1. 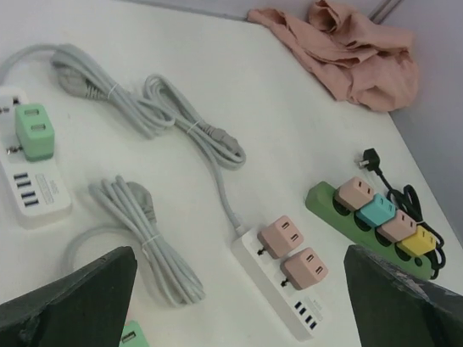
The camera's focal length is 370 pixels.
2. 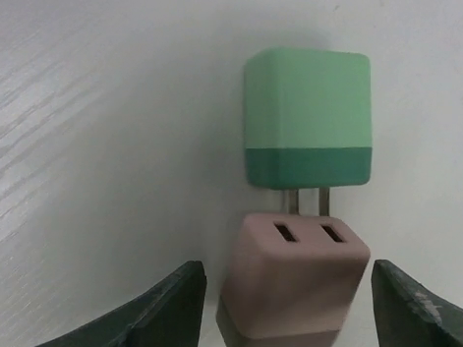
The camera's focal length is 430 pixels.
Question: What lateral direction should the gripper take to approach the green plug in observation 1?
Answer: Left

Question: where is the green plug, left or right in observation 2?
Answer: Right

